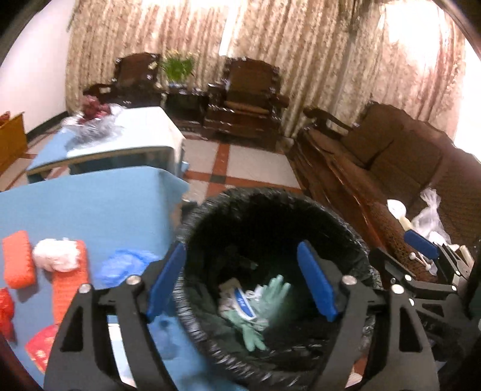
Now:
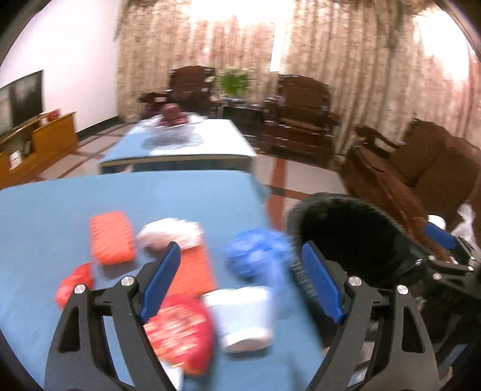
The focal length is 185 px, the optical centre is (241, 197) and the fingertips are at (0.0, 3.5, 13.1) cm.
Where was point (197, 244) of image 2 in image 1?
[76, 265]
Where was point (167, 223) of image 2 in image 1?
[48, 245]
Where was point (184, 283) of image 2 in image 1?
[59, 312]
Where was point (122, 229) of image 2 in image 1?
[23, 251]
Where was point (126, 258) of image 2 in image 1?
[28, 281]
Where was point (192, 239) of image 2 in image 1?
[72, 261]
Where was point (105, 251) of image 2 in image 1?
[11, 275]
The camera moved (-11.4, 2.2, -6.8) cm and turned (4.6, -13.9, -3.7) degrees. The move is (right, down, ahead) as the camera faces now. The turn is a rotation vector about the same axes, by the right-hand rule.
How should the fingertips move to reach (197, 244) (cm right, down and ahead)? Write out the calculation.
Match in image 1: (76, 265)
Lens distortion: too large to triangulate
Estimated depth ≈ 27.1 cm
Right of the camera ≈ -6.8 cm
Down from the camera ≈ 7.1 cm
From the fingertips = (right, down, depth) − fingertips = (-6.8, 7.1, 27.1) − (0.0, 3.5, 13.1) = (-6.8, 3.6, 14.0) cm
Is that point where the fingertips would close? no
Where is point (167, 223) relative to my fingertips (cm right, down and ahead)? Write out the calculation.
Match in image 1: (48, 245)
Lens distortion: too large to triangulate
Estimated depth ≈ 25.6 cm
Right of the camera ≈ -10.9 cm
Down from the camera ≈ 3.9 cm
From the fingertips = (right, down, depth) − fingertips = (-10.9, 3.9, 25.6) − (0.0, 3.5, 13.1) = (-10.9, 0.4, 12.5) cm
Is that point where the fingertips would close? no
